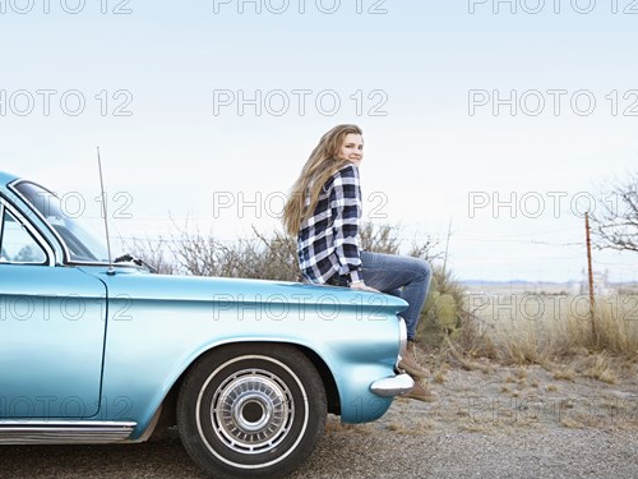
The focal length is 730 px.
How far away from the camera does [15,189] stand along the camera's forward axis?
161 inches

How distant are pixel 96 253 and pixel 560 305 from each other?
7.86 m

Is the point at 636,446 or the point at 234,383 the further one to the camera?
the point at 636,446

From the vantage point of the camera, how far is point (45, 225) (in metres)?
4.04

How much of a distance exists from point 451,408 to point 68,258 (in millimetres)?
3859

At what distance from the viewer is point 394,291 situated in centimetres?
484

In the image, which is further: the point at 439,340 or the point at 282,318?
the point at 439,340

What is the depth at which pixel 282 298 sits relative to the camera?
13.3ft

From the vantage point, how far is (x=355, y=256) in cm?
452

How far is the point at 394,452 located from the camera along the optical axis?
475 cm

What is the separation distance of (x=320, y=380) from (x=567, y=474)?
1.64 meters

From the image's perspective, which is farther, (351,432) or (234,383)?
(351,432)

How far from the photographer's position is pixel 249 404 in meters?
3.95

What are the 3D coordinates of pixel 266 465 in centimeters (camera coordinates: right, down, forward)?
(-29, 122, 394)

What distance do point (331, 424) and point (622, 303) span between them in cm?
653

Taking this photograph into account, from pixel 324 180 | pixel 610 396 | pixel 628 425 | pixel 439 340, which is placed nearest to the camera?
pixel 324 180

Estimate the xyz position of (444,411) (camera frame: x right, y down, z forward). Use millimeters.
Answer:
(1097, 1504, 6312)

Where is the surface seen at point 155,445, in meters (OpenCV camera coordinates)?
(-1.08, 1.35, 4.81)

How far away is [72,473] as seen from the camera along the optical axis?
13.6 ft

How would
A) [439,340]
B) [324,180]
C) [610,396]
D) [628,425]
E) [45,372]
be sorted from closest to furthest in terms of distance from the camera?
[45,372], [324,180], [628,425], [610,396], [439,340]

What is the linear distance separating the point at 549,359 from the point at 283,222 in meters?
5.73

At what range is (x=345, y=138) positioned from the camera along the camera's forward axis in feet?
15.3

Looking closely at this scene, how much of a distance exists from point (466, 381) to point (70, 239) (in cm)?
525
